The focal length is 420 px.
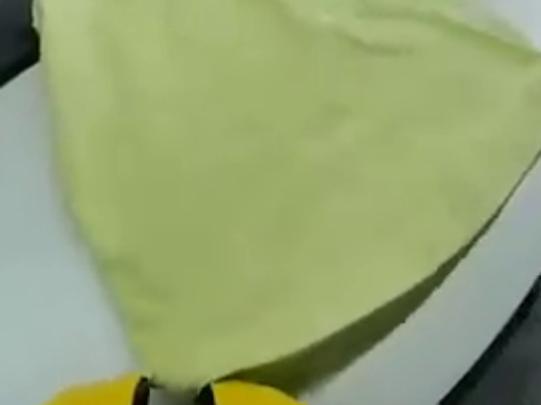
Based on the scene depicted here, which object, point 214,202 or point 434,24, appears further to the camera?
point 434,24

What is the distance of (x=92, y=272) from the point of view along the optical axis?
15.0cm

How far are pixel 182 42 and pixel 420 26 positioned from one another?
16.9cm

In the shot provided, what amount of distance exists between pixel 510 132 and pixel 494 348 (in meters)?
0.13

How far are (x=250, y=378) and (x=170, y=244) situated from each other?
59 mm

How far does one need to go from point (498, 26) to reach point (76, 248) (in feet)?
1.15

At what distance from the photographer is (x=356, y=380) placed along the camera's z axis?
0.453 ft

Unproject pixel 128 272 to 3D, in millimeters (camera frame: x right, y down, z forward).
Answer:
(-52, 26, 150)

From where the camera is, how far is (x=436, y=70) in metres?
0.24

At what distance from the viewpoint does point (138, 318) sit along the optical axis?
5.55 inches

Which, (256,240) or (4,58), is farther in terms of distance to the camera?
(4,58)

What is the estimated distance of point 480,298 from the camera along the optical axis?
0.528 feet

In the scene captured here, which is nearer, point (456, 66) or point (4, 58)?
point (4, 58)

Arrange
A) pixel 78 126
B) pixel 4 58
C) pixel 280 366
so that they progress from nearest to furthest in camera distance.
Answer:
pixel 280 366, pixel 78 126, pixel 4 58

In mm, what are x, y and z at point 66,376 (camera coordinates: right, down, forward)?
(-68, 62, 126)

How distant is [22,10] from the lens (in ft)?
0.81

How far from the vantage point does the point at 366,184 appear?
0.18m

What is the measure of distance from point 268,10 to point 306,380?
0.22 meters

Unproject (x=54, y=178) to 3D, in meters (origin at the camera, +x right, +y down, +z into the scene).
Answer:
(-0.097, -0.011, 0.173)

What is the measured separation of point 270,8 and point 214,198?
158 millimetres

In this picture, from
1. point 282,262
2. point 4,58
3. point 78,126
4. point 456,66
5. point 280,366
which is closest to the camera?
point 280,366

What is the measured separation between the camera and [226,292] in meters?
0.15

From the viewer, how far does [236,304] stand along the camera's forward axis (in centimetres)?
14.6
